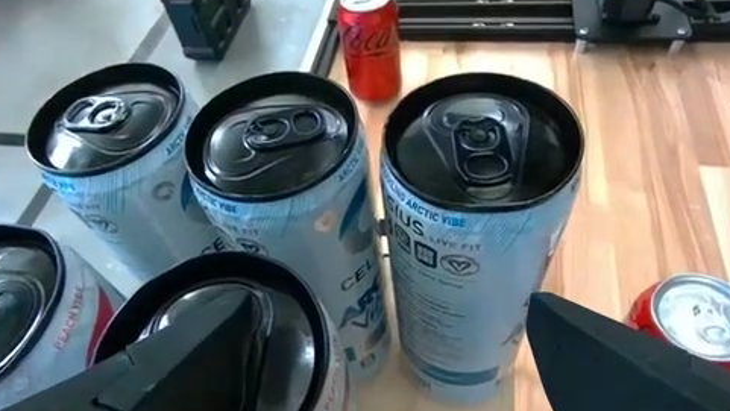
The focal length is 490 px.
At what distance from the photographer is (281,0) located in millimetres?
2449

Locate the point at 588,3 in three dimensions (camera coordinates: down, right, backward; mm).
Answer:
(-256, 283, -643)

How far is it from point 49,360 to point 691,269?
48.0cm

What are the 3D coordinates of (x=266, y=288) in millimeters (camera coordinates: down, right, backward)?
(20, -24, -118)

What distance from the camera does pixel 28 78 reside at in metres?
2.293

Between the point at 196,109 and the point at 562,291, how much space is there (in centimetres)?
36.6

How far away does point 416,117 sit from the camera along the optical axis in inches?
5.80

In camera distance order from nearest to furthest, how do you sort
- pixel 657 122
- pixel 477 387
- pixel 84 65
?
pixel 477 387
pixel 657 122
pixel 84 65

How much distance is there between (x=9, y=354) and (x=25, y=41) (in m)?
3.050

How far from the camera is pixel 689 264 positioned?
0.433 meters

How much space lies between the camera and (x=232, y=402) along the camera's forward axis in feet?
0.298

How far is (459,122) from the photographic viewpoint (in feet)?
0.473

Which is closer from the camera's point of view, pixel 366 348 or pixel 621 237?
pixel 366 348

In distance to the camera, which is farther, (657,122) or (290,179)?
(657,122)

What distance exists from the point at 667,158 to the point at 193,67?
206.9 centimetres

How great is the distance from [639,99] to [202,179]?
565 millimetres

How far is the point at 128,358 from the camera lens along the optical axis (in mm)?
69

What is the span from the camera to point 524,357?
399 millimetres

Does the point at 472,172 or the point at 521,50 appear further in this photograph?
the point at 521,50

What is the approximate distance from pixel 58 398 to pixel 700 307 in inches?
12.76

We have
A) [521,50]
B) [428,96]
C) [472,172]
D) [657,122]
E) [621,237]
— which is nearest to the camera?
[472,172]

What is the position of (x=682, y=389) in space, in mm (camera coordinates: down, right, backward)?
(24, 42, -64)

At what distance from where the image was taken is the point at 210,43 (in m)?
2.120
